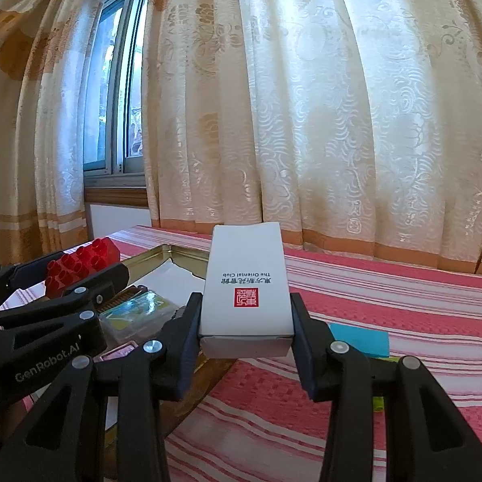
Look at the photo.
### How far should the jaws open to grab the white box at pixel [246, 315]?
About 0.039 m, judging by the image.

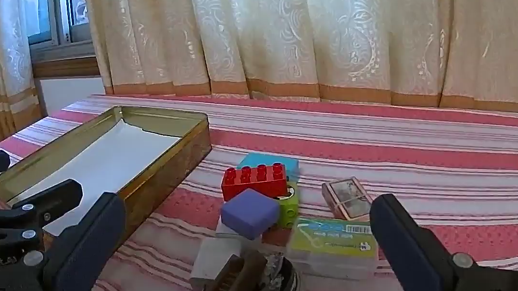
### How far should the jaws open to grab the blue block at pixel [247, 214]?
About 0.044 m, judging by the image.

